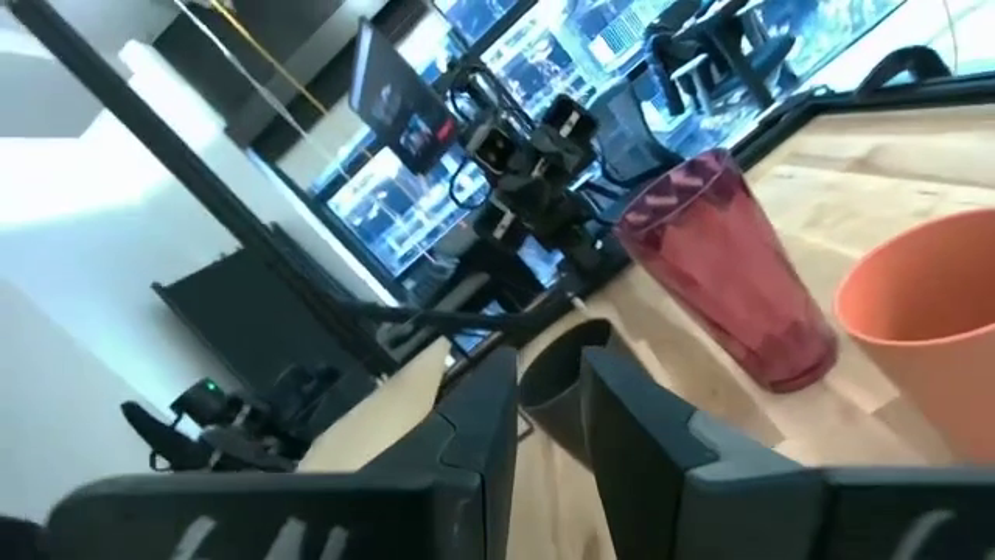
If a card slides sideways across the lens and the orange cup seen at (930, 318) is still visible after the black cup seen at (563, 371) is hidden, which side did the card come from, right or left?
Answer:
left
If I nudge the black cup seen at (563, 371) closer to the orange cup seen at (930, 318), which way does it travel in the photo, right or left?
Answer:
right
